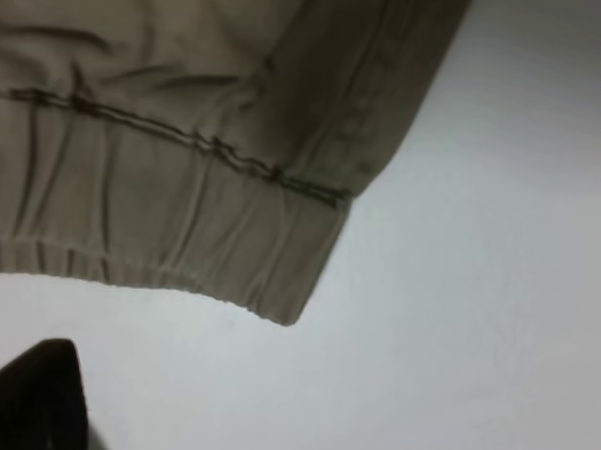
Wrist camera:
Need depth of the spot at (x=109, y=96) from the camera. 19.9 cm
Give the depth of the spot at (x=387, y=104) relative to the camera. 19.1 cm
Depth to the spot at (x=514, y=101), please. 18.6 cm
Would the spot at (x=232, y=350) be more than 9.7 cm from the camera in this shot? yes
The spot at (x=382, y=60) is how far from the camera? 18.8 cm
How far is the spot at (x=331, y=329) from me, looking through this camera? 21.5 cm
